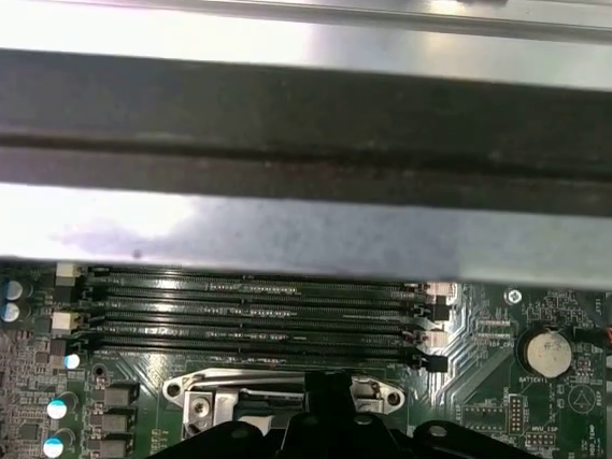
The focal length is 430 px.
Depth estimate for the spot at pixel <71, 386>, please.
7.0 inches
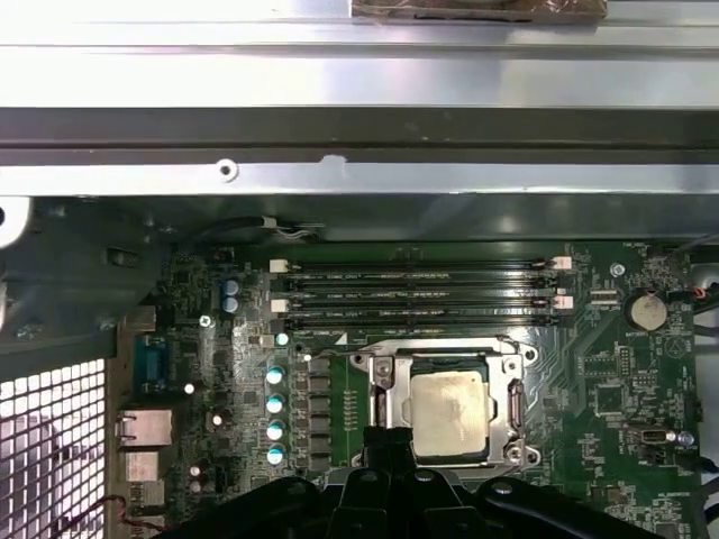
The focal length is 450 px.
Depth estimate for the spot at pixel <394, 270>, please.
9.6 inches
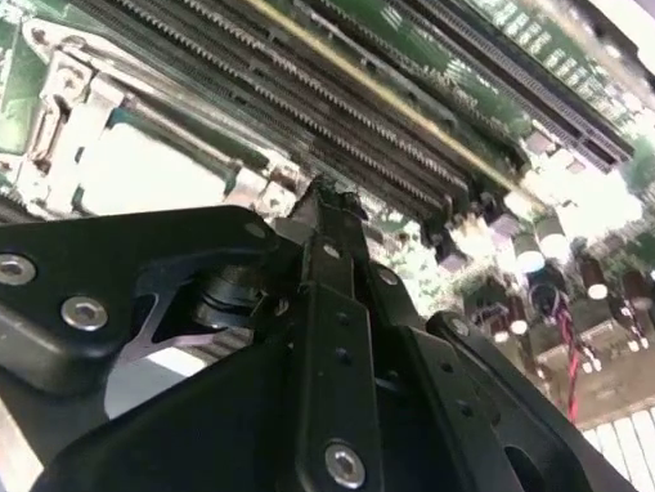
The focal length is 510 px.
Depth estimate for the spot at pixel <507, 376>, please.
4.3 inches
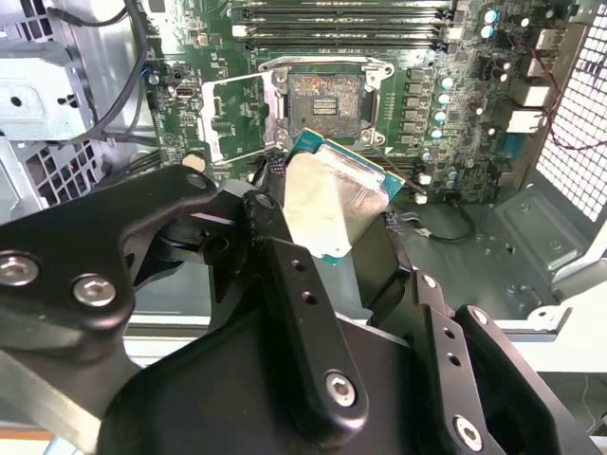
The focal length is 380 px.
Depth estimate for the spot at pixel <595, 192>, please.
9.0 inches
